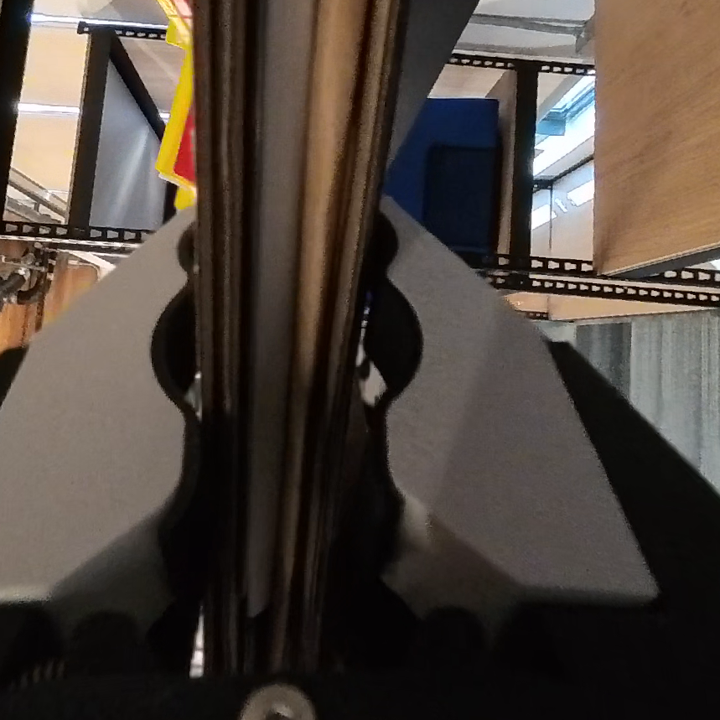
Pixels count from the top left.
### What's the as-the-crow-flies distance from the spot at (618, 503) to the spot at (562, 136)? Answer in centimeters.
277.5 cm

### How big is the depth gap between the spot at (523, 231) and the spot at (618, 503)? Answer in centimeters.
165.7 cm

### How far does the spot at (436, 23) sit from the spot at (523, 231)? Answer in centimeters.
143.4 cm

